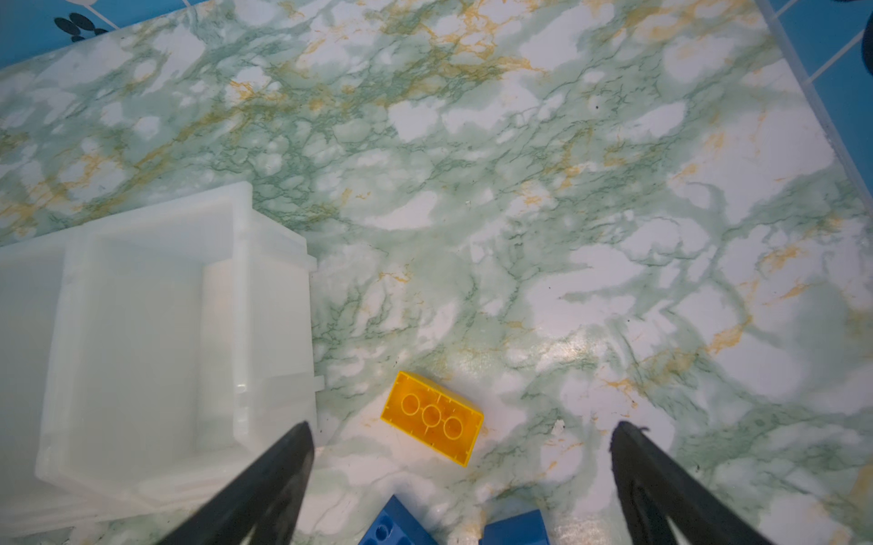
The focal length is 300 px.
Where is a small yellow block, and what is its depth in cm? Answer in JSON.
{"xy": [425, 411], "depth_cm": 20.5}
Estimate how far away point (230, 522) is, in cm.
5.9
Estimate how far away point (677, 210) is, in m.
0.23
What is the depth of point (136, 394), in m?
0.20
